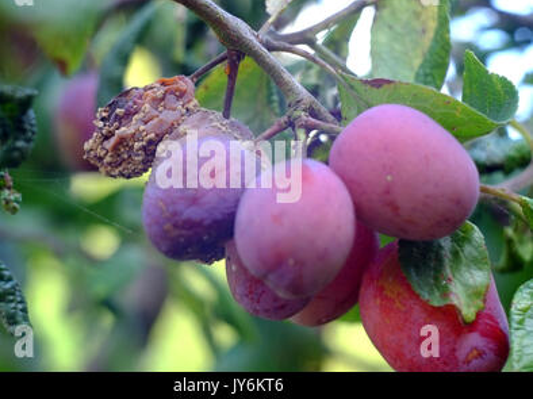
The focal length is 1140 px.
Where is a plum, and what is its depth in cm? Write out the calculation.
Pixel: (405, 173)
Edges: (346, 127), (464, 219)
Apparent span = √((464 − 346)² + (219 − 127)²) = 150 px
Physical span ≈ 4.3 cm
Distance from the camera = focal length × physical span / apparent span = 1140 × 4.3 / 150 = 32.7 cm
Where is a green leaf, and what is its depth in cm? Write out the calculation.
Pixel: (417, 100)
Edges: (338, 85), (498, 126)
Apparent span = √((498 − 338)² + (126 − 85)²) = 165 px
Physical span ≈ 5.1 cm
Distance from the camera = focal length × physical span / apparent span = 1140 × 5.1 / 165 = 35.2 cm
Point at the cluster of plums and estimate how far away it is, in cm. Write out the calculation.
Pixel: (333, 229)
Edges: (85, 148), (495, 290)
Apparent span = √((495 − 85)² + (290 − 148)²) = 434 px
Physical span ≈ 12.6 cm
Distance from the camera = focal length × physical span / apparent span = 1140 × 12.6 / 434 = 33.1 cm
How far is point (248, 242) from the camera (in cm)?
31.8
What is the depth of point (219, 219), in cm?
33.3
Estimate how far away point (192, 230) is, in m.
0.332
